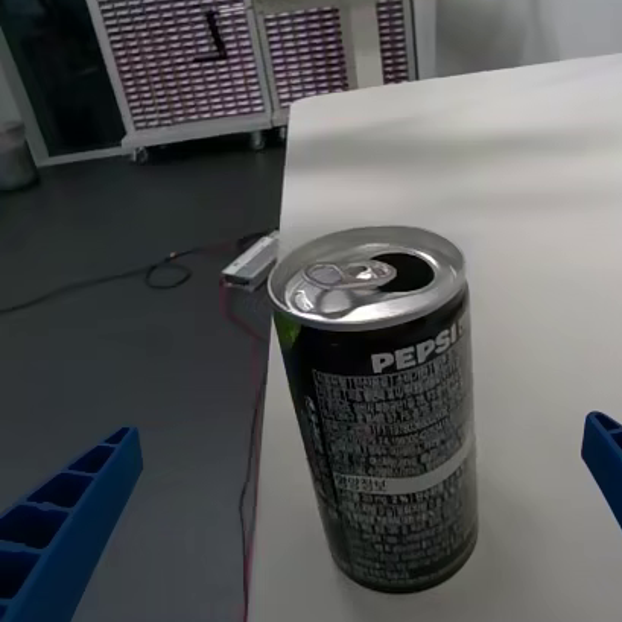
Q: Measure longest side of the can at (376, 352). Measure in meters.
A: Approx. 0.111 m.
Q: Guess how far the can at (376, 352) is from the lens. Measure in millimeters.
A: Approx. 138 mm.
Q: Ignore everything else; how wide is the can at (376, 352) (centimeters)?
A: Approx. 4.8 cm.
